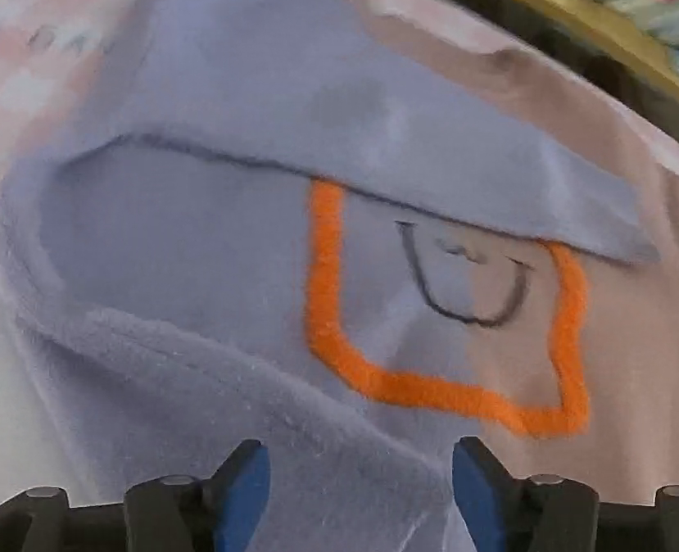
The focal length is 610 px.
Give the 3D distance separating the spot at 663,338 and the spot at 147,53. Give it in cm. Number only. 31.0
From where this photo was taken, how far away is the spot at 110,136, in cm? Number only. 24.2
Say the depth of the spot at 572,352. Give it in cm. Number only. 27.2
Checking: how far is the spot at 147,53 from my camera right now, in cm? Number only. 27.5
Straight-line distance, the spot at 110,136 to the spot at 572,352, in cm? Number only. 22.9
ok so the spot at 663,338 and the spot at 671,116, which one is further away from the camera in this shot spot at 671,116
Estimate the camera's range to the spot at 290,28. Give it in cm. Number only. 32.4
